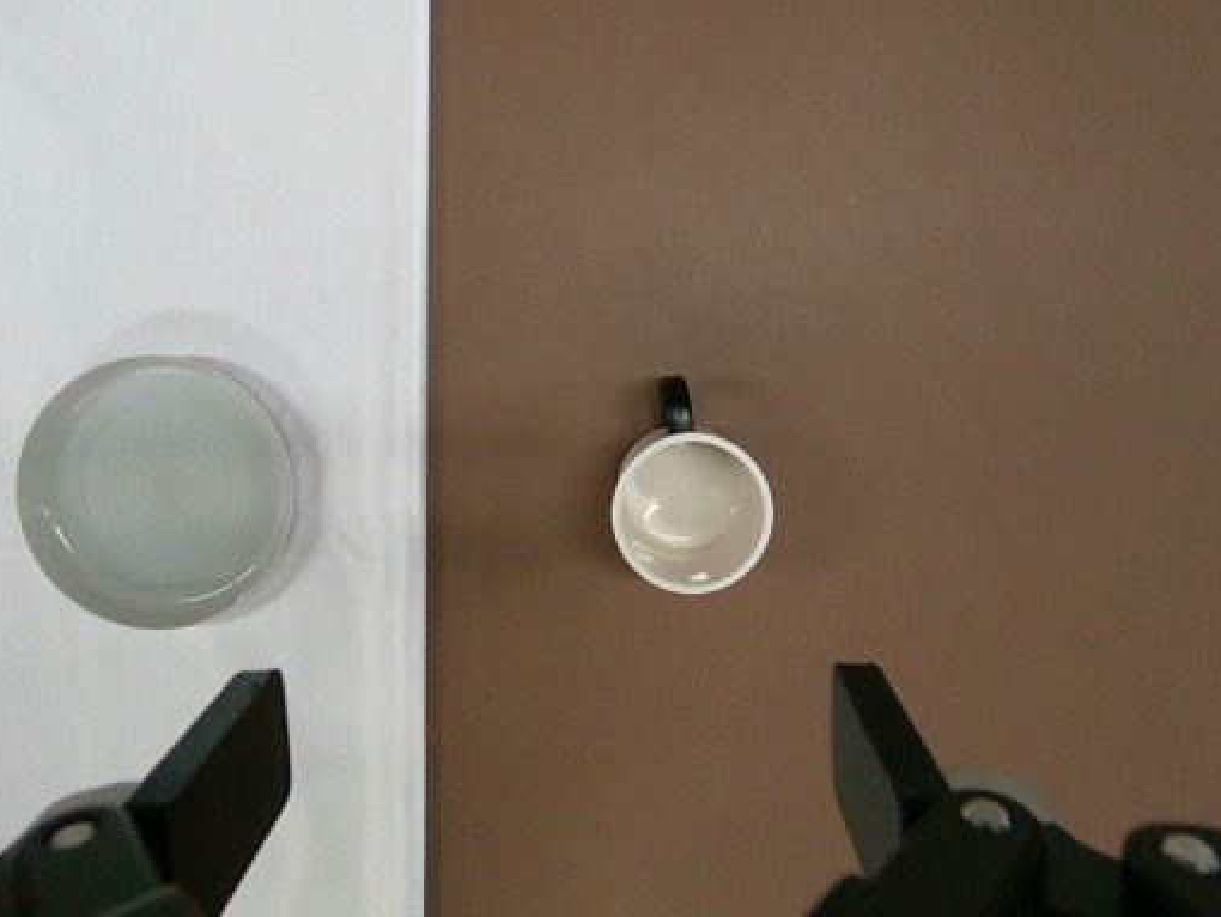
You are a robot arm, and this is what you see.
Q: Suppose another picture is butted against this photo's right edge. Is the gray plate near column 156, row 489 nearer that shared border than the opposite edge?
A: no
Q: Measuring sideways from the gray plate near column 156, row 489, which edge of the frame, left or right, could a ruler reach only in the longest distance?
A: right
